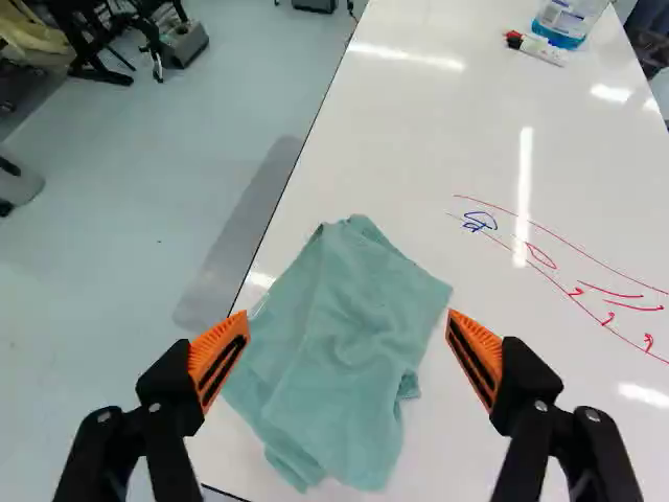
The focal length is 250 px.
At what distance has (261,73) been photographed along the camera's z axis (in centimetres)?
172.3

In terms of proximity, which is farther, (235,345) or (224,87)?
(224,87)

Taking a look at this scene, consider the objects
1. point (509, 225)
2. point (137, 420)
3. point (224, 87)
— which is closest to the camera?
point (137, 420)

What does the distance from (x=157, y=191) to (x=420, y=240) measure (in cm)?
154.0

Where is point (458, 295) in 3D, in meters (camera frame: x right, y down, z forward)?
(0.133, 0.040, 0.293)

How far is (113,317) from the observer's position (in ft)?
3.478

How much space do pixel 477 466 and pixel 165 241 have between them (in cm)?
143.0

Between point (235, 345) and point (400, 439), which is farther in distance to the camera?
point (400, 439)

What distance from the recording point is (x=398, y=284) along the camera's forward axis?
27.7 centimetres

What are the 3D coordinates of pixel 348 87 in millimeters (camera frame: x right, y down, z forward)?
(6, -314, 446)

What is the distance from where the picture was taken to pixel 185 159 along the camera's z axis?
1419 mm

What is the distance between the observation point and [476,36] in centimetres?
51.4

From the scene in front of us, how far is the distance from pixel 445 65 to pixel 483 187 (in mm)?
294

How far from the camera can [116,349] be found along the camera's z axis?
1.005m

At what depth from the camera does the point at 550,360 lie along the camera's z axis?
0.863ft

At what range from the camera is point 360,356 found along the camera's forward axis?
0.234 metres

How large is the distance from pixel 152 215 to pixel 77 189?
0.530m
